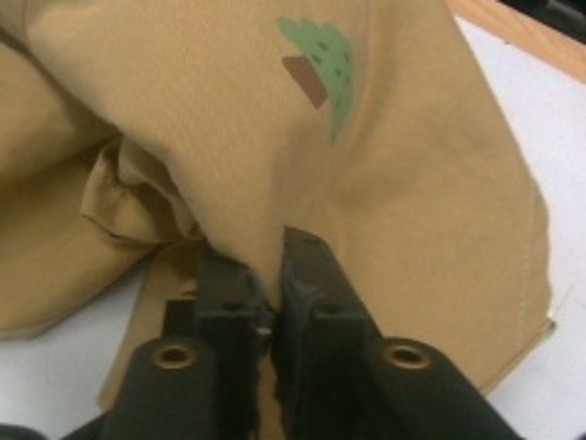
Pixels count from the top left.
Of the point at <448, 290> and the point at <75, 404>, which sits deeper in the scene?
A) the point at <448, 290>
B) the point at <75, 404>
A)
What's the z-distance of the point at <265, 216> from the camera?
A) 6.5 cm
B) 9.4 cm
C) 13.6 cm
B)
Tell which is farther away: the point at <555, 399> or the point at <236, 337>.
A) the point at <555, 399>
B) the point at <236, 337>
A)
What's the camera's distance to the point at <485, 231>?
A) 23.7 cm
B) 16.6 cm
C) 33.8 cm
B)
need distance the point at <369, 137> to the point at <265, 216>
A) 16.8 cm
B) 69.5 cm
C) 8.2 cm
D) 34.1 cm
C)
